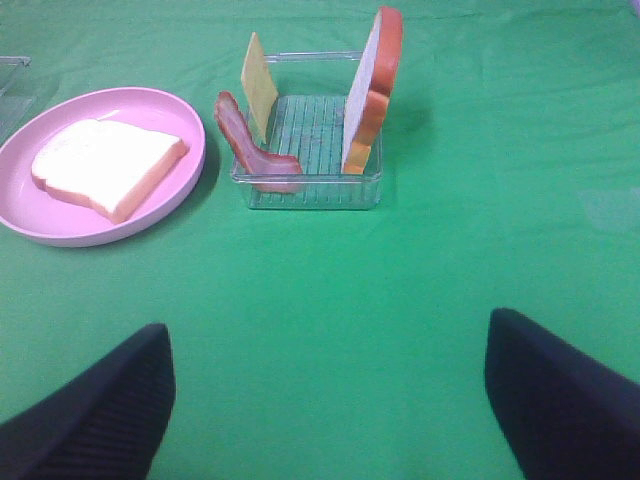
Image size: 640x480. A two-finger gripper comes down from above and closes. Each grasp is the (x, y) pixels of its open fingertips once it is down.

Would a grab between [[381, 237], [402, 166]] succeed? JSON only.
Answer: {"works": false, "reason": "off_balance"}

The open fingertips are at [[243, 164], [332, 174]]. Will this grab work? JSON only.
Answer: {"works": false, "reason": "finger_hits_object"}

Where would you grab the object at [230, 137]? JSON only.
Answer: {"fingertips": [[289, 211], [312, 162]]}

